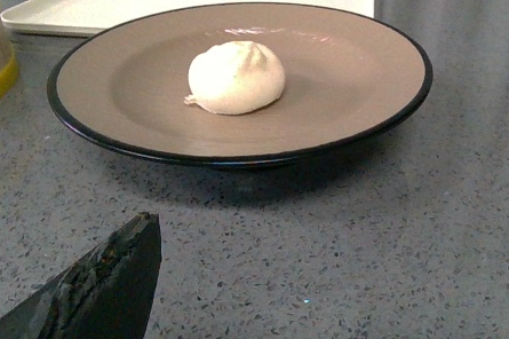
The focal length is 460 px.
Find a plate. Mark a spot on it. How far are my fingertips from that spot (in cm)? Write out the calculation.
Where the fingertips would meet: pixel (334, 227), depth ~ 10.0 cm
Plate: pixel (358, 76), depth ~ 30.2 cm
Ahead = object depth - fingertip depth = 30.2 - 10.0 = 20.2 cm
Right of the fingertips ~ 3.2 cm
Down from the fingertips ~ -5.4 cm
Straight-line distance = sqrt(ahead**2 + right**2 + down**2) = sqrt(20.2**2 + 3.2**2 + (-5.4)**2) = 21.2 cm
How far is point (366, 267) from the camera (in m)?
0.199
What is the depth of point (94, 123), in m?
0.221
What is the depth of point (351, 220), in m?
0.225
